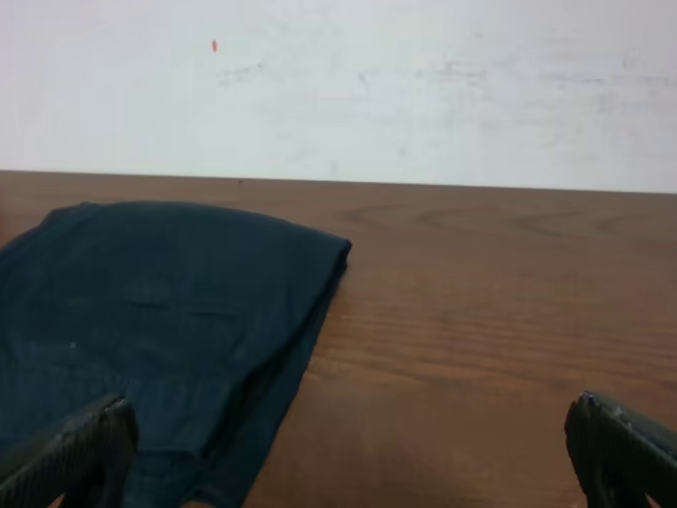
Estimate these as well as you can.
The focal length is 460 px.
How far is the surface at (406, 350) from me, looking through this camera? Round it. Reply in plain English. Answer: Maybe 34 cm.
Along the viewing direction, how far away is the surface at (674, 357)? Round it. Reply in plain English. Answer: The surface at (674, 357) sits about 33 cm away.
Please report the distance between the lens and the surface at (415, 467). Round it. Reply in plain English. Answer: It's 26 cm away.
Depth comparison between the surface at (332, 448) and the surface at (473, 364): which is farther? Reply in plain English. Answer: It's the surface at (473, 364).
